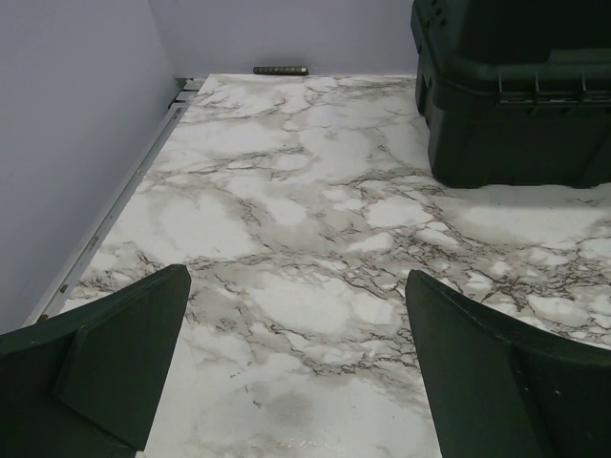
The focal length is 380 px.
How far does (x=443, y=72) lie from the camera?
0.923 feet

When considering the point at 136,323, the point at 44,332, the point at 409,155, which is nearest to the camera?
the point at 44,332

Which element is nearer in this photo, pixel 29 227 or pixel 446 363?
pixel 446 363

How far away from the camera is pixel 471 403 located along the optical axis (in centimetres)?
9.3

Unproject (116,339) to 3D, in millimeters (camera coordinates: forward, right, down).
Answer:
(94, -48, 27)

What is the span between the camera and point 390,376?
24.8 cm

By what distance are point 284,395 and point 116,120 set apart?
1.219 ft

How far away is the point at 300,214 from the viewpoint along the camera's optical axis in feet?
1.144

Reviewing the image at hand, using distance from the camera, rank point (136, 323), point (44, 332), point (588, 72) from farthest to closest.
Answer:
point (588, 72) > point (136, 323) > point (44, 332)

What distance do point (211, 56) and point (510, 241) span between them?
46.0 cm

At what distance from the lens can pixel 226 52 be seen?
1.725ft

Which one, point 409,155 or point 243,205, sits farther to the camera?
point 409,155

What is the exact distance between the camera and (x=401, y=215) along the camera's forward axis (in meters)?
0.340

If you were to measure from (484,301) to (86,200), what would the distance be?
1.289 ft

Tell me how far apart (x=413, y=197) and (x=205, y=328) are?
0.219 m

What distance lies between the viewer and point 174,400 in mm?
247

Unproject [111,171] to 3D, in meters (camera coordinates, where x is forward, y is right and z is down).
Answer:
(0.428, -0.227, -0.072)

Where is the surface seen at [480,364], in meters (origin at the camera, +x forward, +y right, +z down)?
(0.088, 0.041, 0.031)

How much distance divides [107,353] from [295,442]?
0.174 m

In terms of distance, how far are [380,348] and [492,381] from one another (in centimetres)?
18.5

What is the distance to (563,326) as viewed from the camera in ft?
0.864

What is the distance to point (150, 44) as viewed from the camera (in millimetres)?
497

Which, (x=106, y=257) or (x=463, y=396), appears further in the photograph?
(x=106, y=257)
